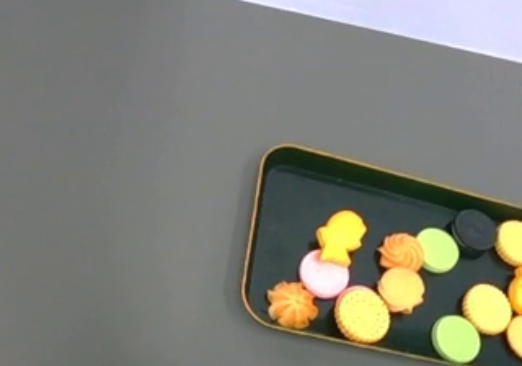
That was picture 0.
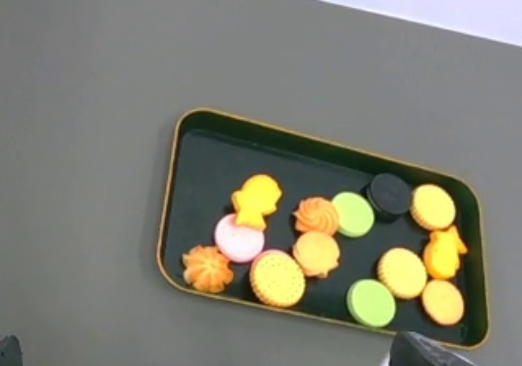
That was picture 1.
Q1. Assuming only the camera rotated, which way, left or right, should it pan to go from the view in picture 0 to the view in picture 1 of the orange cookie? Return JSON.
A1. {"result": "right"}

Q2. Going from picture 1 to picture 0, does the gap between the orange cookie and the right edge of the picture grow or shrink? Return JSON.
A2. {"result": "shrink"}

